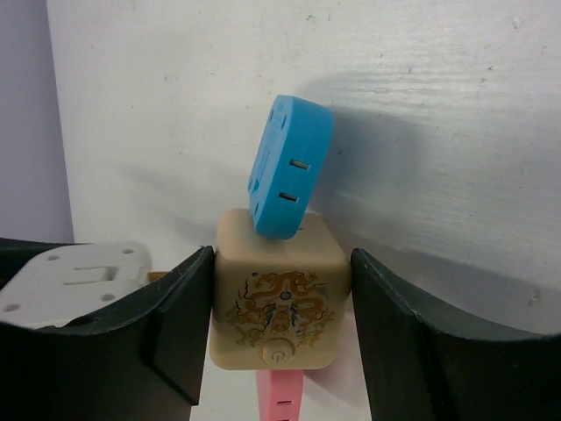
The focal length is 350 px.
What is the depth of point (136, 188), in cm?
36.4
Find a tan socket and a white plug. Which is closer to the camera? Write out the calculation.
Tan socket: at (281, 291), depth ~ 13.2 cm
White plug: at (67, 282), depth ~ 15.4 cm
Comparison: 13.2 < 15.4
Answer: tan socket
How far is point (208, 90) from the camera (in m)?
0.245
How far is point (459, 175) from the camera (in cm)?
13.6
